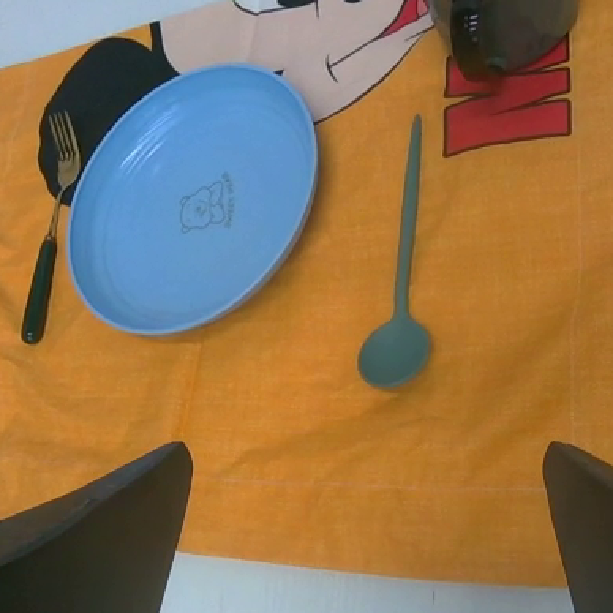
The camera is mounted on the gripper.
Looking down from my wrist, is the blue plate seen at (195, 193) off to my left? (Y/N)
Y
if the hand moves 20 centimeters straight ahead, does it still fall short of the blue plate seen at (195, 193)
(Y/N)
Y
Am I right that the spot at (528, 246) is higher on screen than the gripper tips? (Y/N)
Y
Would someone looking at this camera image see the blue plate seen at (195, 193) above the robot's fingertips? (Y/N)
Y
